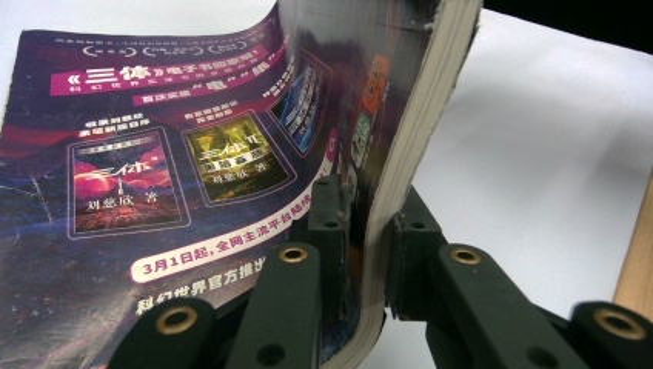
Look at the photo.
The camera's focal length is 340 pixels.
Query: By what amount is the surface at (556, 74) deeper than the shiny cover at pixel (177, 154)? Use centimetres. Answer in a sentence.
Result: Depth difference is 14.7 cm.
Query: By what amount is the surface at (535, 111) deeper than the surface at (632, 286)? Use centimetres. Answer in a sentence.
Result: Depth difference is 10.6 cm.
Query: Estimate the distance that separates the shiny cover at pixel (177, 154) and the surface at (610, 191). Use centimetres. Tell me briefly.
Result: ~23.5 cm
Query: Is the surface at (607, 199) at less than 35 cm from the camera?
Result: yes
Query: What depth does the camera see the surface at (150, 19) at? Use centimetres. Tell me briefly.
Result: Approximately 29.5 cm.
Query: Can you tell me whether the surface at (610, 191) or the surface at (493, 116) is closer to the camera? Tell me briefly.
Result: The surface at (610, 191).
